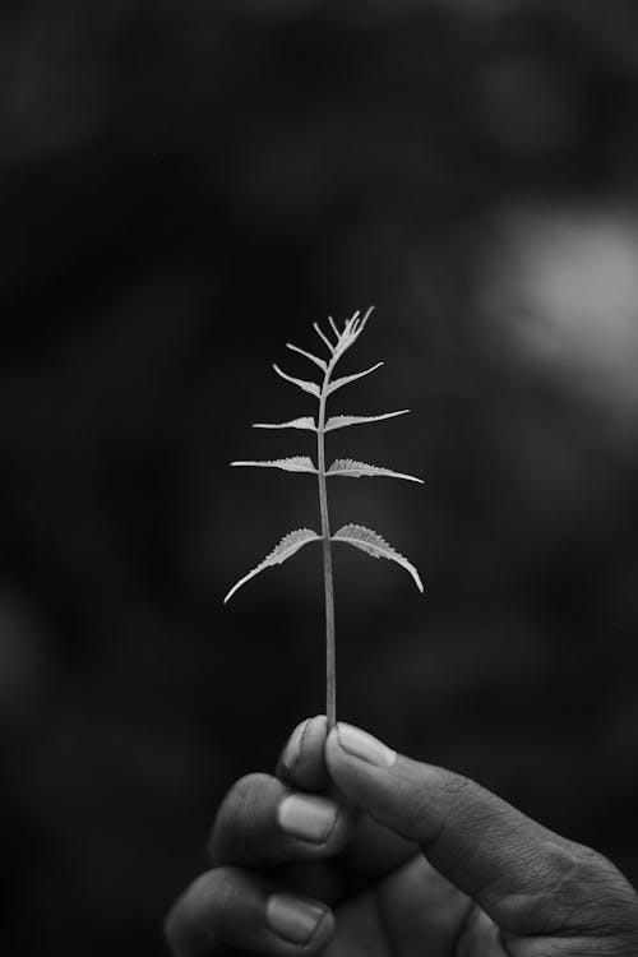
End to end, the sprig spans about 10.4 centimetres.
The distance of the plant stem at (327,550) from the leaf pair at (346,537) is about 0.6 centimetres.
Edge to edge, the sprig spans 4.7 centimetres.
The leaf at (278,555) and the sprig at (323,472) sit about 2.6 centimetres from each other.
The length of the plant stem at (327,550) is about 9.4 centimetres.
